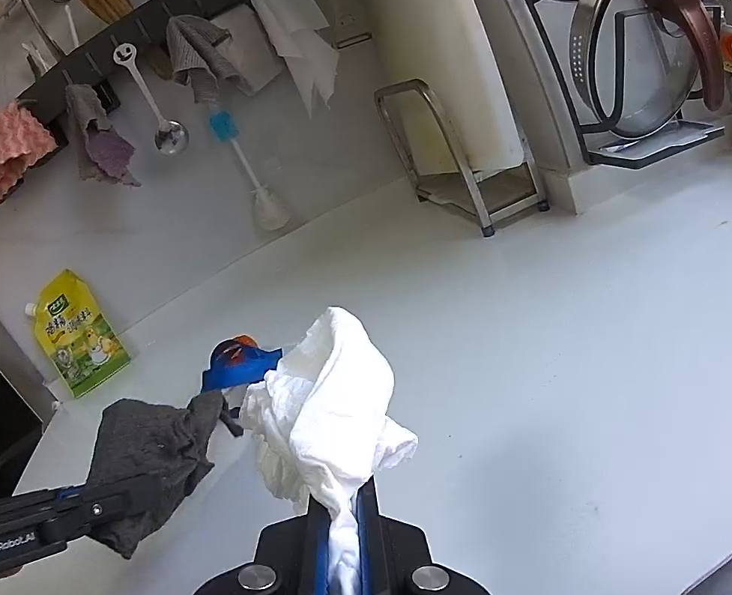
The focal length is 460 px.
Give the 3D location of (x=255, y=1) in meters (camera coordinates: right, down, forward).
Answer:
(-0.122, -0.367, 0.463)

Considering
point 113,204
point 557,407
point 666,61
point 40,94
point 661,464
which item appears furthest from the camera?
point 113,204

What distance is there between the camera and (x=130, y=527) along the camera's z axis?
0.629ft

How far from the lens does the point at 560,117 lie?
389 millimetres

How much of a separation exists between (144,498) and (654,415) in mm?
264

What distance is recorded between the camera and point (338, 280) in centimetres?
51.9

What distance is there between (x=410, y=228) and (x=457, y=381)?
31.2 cm

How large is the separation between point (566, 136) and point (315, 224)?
36.3 centimetres

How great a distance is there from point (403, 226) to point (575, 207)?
0.231m

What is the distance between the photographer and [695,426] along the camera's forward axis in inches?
6.95

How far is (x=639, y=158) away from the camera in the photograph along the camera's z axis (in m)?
0.344

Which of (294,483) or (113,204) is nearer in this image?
(294,483)

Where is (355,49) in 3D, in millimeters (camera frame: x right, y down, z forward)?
(-9, -335, 553)

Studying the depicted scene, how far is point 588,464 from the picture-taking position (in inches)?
7.47

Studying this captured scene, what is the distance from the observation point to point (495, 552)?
0.172 m

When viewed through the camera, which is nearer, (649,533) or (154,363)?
(649,533)

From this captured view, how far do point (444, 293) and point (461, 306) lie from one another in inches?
1.29

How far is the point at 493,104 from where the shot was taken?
1.112 ft

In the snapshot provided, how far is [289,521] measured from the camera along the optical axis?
0.297 ft

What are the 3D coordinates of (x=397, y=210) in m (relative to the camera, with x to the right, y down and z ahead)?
(0.045, -0.125, 0.650)

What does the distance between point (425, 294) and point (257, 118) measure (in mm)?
354

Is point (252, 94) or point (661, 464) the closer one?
point (661, 464)

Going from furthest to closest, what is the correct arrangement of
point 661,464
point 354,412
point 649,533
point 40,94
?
point 40,94 → point 661,464 → point 649,533 → point 354,412
